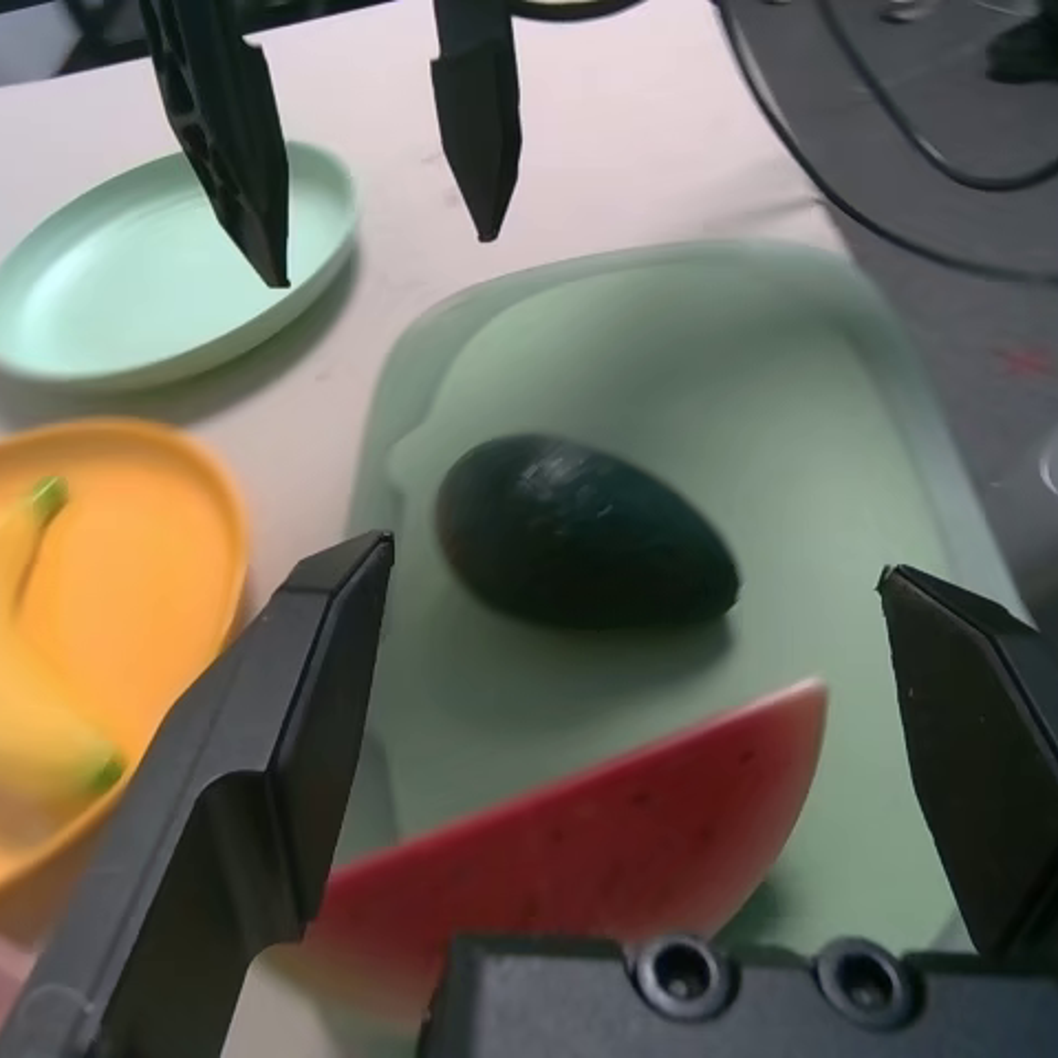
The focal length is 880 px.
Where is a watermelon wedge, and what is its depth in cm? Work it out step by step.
Location: (653, 843)
Opposite edges: (325, 981), (810, 786)
Size in the image = sqrt((810 - 325)**2 + (981 - 786)**2) = 523 px
Actual size ~ 11.0 cm
Depth = focal length * actual size / size in the image = 880 * 11.0 / 523 = 18.5 cm
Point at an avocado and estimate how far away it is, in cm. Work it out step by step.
Location: (554, 530)
Opposite edges: (437, 508), (735, 568)
Size in the image = sqrt((735 - 437)**2 + (568 - 508)**2) = 304 px
Actual size ~ 8.9 cm
Depth = focal length * actual size / size in the image = 880 * 8.9 / 304 = 25.8 cm
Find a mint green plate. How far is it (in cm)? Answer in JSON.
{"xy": [128, 292], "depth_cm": 44.7}
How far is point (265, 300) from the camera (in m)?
0.415
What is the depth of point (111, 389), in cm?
38.5
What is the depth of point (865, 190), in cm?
162.2
